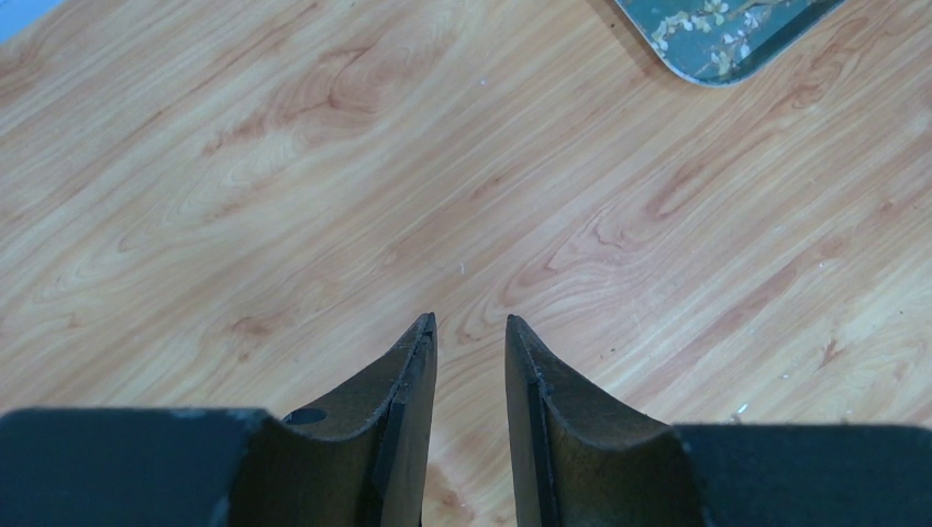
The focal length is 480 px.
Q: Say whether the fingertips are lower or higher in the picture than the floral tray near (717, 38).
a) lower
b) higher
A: a
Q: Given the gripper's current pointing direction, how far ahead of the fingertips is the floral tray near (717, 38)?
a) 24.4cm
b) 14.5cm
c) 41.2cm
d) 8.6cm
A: a
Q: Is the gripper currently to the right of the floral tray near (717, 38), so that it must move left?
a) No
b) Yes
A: a
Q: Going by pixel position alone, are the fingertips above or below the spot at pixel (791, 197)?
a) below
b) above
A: a
